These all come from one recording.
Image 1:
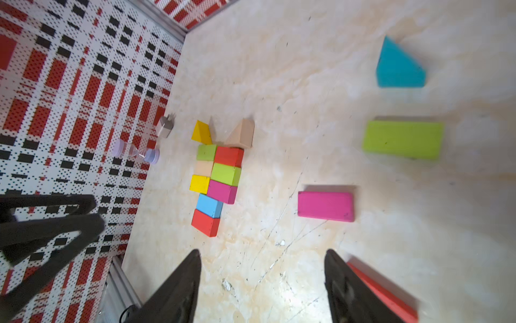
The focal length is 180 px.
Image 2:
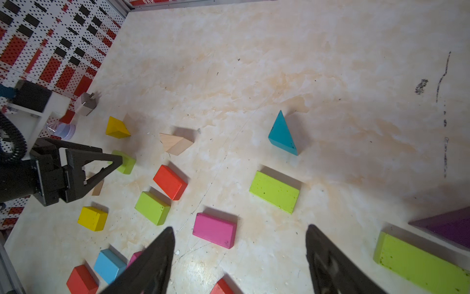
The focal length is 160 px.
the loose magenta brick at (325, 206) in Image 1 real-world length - 6cm
